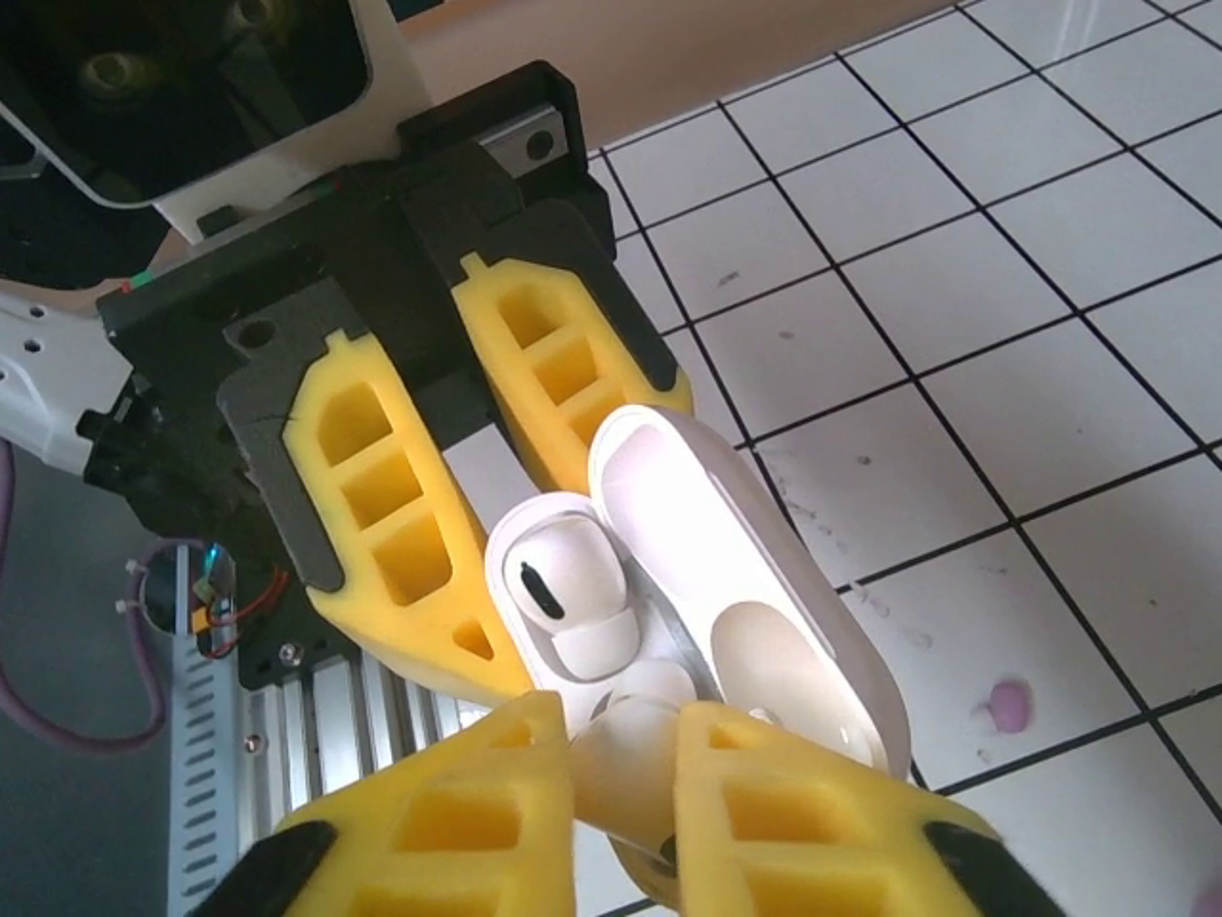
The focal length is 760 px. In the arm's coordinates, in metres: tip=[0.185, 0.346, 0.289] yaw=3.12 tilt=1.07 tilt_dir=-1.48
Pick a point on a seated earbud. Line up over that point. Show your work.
Seated earbud: pixel (566, 581)
Going straight down, the gripper lands at: (627, 744)
Gap right in the image ≈ -0.007 m
Gap up in the image ≈ 0.020 m
Image right, in the arm's axes = (cos(yaw), sin(yaw)) = (cos(3.12), sin(3.12)) = (-1.000, 0.022)
Image up, in the arm's axes = (-sin(yaw), cos(yaw)) = (-0.022, -1.000)
Move = gap right · image right + gap up · image up = -0.007 · (-1.000, 0.022) + 0.020 · (-0.022, -1.000) = (0.007, -0.020) m
New position = tip + move = (0.185, 0.346) + (0.007, -0.020) = (0.192, 0.326) m
Distance to move = √(0.007² + (-0.020)²) = 0.021 m
Lined up already (within 0.02 m)? 0.021 ≥ 0.02, so no
